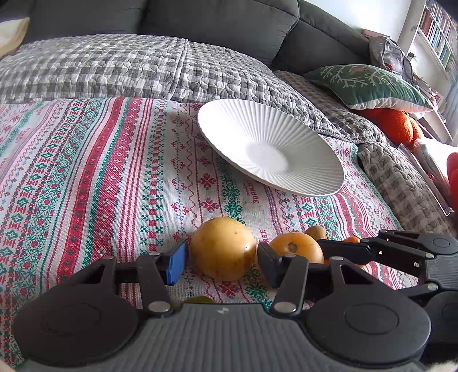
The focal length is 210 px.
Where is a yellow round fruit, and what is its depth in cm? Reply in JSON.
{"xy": [223, 244], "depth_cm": 14.3}
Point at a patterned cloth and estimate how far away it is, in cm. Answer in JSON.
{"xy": [120, 177], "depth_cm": 18.6}
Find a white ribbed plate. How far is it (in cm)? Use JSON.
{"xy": [263, 141], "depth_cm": 31.3}
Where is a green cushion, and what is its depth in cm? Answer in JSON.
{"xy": [363, 87], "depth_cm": 44.5}
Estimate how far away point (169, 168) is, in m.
0.214
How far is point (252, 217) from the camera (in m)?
0.213
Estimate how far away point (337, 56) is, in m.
0.718
